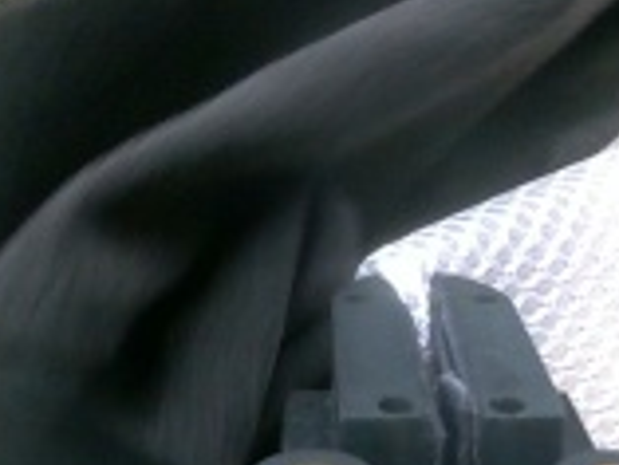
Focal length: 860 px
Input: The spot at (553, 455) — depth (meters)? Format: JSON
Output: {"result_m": 0.076}
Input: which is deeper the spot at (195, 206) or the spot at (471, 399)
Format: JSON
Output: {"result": "spot at (195, 206)"}
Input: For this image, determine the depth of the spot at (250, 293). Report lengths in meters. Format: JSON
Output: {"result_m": 0.102}
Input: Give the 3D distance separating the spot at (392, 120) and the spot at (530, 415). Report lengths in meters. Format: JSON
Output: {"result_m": 0.045}
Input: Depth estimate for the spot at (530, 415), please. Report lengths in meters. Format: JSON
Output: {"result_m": 0.076}
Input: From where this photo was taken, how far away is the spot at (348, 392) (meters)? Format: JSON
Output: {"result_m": 0.082}
